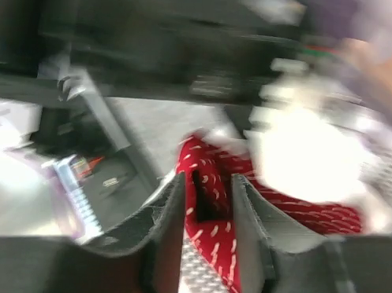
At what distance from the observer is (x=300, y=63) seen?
18.4 centimetres

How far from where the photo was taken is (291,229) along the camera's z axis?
0.08 meters

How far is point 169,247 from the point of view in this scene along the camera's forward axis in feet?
0.29

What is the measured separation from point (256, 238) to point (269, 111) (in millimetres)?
136

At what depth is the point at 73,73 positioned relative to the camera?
0.513 feet

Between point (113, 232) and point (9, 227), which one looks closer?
point (113, 232)

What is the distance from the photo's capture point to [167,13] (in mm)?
120

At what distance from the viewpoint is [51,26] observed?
14.7 cm

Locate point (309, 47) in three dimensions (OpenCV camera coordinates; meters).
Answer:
(0.068, -0.060, 0.180)

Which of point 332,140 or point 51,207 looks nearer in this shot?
point 332,140

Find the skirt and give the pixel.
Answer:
(214,225)

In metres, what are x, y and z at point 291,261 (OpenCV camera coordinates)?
(0.014, 0.017, 0.043)

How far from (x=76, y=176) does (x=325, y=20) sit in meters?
0.48

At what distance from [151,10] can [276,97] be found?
104 millimetres

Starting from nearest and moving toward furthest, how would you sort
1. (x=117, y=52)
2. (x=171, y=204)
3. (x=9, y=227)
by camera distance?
(x=171, y=204)
(x=117, y=52)
(x=9, y=227)

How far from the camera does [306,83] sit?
0.601ft

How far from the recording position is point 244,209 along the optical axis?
10.1 centimetres

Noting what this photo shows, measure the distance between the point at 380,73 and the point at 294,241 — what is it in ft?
1.11
